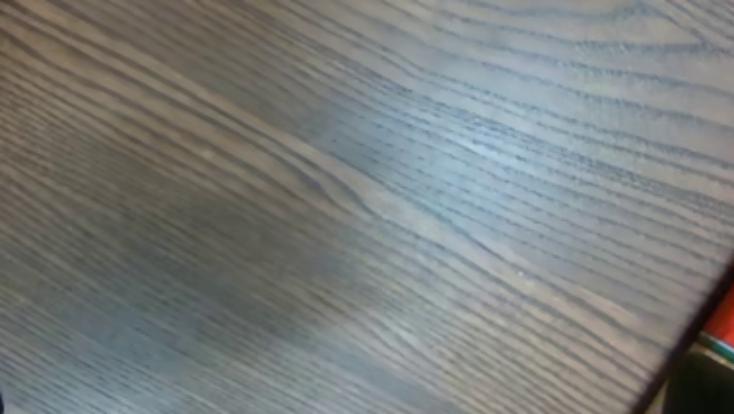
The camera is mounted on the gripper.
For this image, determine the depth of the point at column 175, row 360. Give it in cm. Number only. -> 27.5
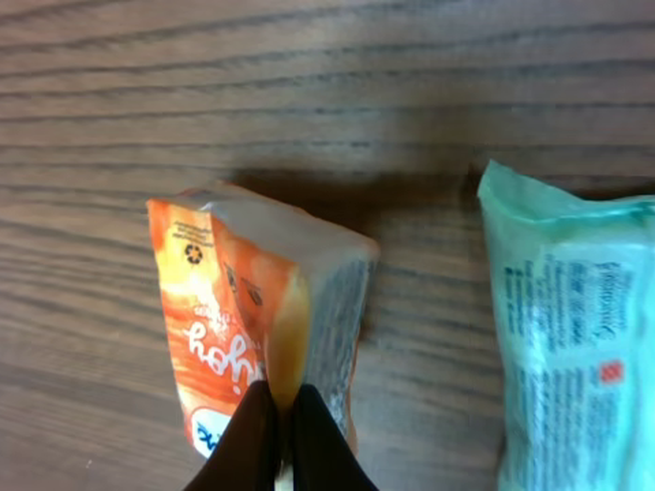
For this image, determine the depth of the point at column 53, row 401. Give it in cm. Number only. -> 17.6
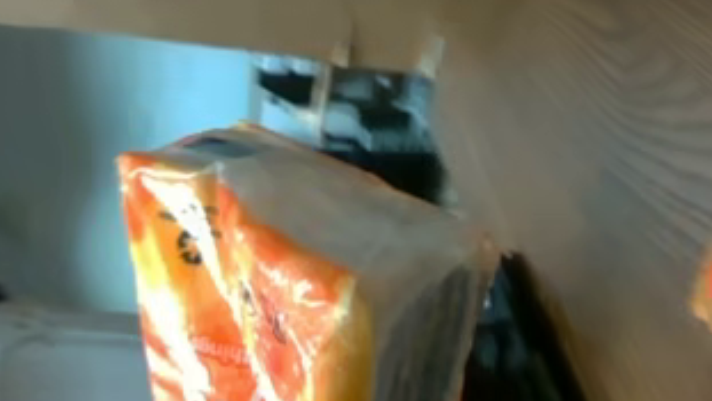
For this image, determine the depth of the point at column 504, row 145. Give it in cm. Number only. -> 65.6
